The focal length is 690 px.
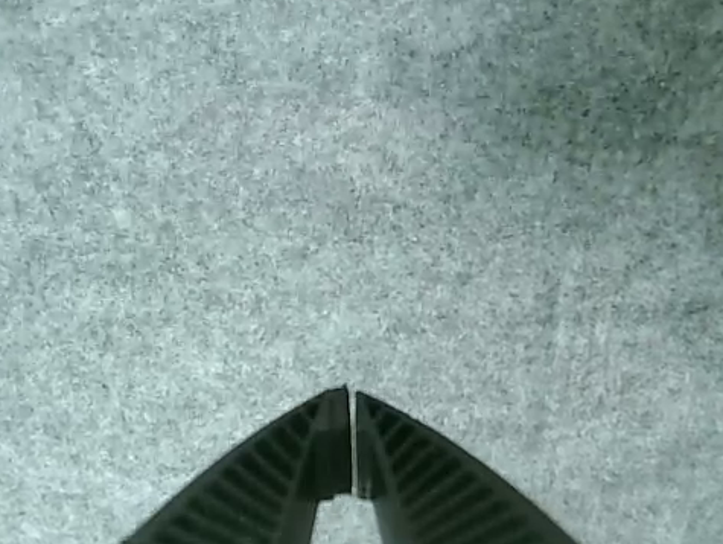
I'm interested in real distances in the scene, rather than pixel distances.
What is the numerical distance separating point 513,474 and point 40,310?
167mm

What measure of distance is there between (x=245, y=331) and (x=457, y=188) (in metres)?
0.083

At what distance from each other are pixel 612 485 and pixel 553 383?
0.040 m

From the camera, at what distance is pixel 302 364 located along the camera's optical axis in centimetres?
22.6

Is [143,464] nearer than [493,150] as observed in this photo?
No

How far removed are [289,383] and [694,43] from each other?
158mm

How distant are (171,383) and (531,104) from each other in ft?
0.481

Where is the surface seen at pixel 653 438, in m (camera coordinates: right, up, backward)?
(0.093, -0.053, -0.215)

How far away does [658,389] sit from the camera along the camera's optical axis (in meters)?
0.211

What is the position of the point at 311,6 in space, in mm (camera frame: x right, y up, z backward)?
(-14, 76, -202)

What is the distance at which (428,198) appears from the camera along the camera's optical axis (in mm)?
208

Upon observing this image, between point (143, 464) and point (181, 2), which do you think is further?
point (143, 464)

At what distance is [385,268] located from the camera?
21.5 cm

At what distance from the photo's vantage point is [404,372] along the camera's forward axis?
22.2cm

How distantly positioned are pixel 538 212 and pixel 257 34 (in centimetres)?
9.8

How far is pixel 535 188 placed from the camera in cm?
20.3

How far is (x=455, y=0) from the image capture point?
19.6cm

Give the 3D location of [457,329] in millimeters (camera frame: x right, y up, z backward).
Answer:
(30, -18, -216)

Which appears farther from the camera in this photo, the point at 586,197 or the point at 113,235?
the point at 113,235

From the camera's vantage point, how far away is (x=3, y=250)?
23.2cm

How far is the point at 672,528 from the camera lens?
0.220 m
